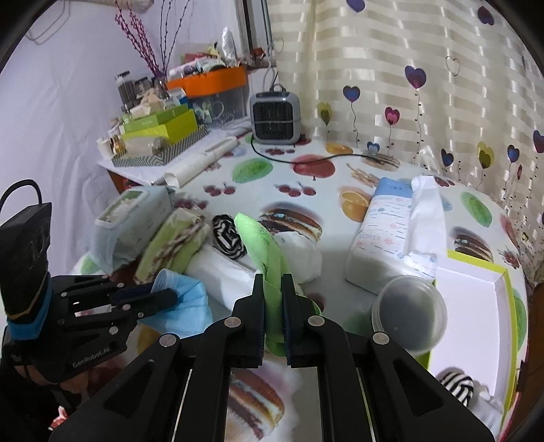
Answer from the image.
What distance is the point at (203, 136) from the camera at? 62.7 centimetres
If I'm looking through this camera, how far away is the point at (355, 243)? 18.3 centimetres
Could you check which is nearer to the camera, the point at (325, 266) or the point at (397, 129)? The point at (325, 266)
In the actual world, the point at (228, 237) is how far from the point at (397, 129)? 52.3 centimetres
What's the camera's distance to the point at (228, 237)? 25.4 centimetres
